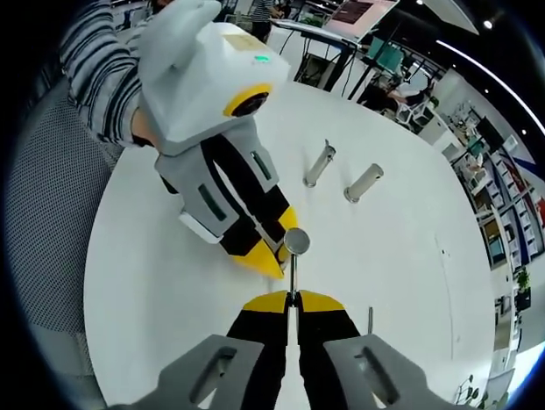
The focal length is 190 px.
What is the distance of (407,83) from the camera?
1495 millimetres

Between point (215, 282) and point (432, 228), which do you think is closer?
point (215, 282)

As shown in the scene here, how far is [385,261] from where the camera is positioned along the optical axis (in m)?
0.211

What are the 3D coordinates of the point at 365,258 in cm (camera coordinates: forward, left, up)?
(20.6, -11.7, -6.7)

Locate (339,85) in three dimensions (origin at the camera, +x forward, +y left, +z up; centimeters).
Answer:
(154.7, -67.7, 125.1)

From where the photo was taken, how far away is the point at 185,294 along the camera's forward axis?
0.140m

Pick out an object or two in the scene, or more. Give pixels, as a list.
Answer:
- cotter pin (291, 274)

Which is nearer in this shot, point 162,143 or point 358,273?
point 162,143

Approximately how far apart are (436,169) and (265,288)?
2.284 feet

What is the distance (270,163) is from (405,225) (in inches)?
10.33

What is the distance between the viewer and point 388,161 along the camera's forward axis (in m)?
0.344

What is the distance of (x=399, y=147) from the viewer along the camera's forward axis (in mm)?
411

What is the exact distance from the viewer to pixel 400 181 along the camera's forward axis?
1.051 feet

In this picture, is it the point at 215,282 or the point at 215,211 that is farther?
the point at 215,282

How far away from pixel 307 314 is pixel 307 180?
0.593 feet

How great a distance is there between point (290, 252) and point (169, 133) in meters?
0.104

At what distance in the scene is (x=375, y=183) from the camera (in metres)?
0.286

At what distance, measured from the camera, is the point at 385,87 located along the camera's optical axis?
1.588 meters
